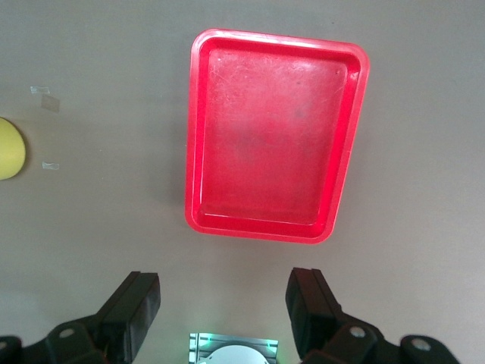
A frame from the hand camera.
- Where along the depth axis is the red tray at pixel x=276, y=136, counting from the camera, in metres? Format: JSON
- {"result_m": 0.495}
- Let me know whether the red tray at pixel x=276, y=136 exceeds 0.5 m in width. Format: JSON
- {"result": false}
